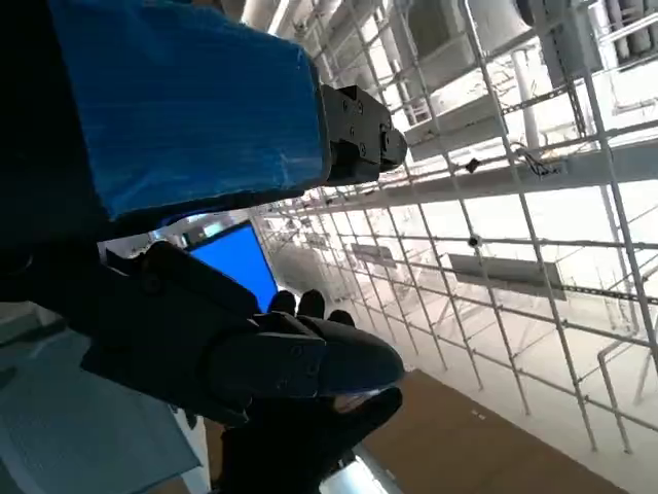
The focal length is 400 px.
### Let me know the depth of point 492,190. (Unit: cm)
Estimated at 277.6 cm.

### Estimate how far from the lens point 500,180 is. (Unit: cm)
Maybe 269.9 cm.

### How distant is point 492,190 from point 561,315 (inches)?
It comes to 39.1 in.

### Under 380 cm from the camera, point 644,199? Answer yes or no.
yes

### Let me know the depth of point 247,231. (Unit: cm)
Point 247,231 sits about 123.6 cm away.

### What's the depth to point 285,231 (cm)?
I'd estimate 564.3 cm.

